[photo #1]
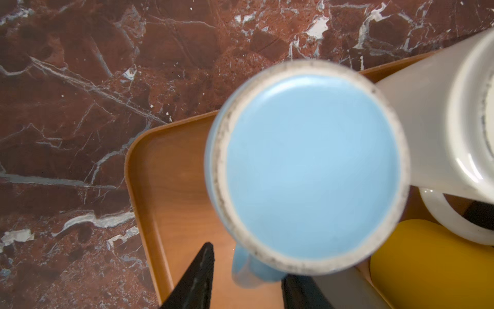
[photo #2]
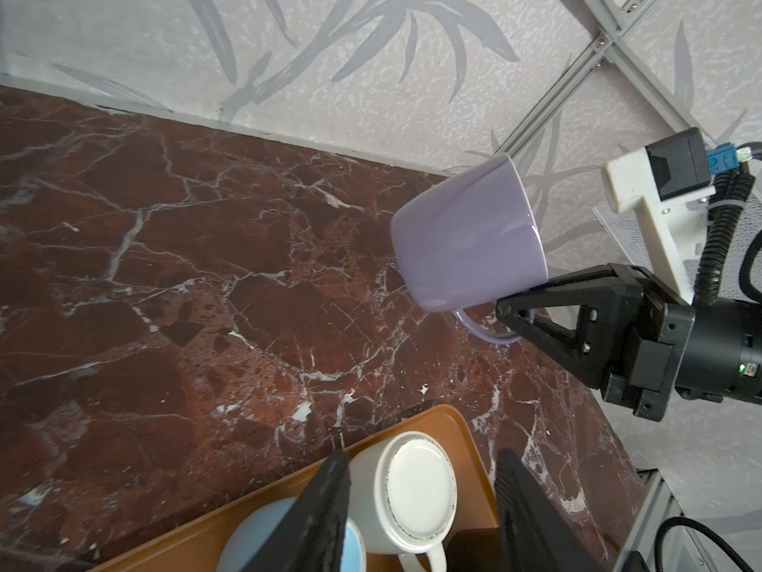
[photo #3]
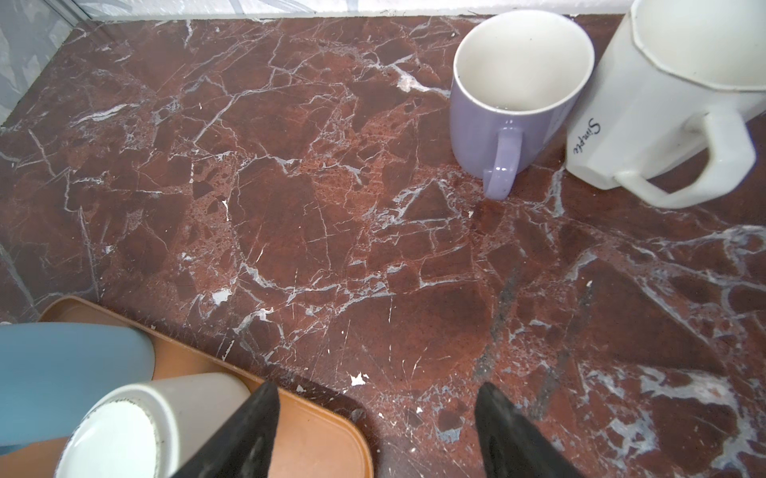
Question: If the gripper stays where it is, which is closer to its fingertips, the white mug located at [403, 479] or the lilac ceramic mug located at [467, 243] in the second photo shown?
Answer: The lilac ceramic mug.

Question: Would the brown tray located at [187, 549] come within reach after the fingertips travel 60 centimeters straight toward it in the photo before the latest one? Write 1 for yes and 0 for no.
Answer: 1

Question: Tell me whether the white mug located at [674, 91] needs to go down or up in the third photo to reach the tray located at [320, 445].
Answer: Down.

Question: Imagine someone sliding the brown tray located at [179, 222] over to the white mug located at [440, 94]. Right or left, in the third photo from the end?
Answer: Right.

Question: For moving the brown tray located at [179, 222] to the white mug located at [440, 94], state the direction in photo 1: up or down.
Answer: Up.

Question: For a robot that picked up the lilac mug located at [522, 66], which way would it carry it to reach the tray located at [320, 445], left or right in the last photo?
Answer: Left.

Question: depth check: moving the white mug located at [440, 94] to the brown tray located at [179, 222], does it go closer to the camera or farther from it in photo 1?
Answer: Farther.

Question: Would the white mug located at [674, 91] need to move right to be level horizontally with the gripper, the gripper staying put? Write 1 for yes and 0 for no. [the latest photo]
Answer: 0

